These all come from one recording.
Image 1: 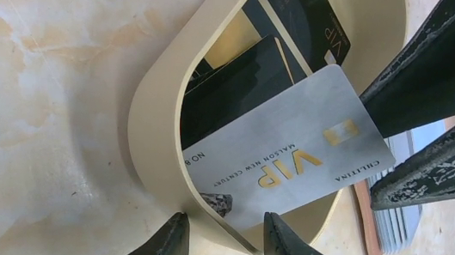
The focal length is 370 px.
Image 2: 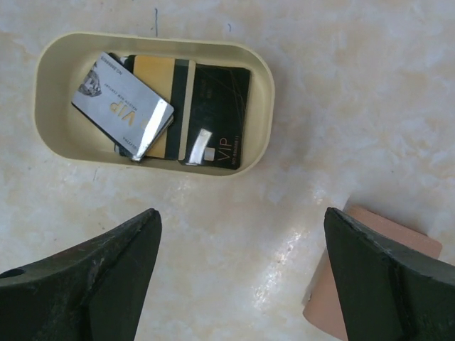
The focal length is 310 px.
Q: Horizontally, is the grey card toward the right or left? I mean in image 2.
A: left
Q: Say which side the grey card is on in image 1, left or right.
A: right
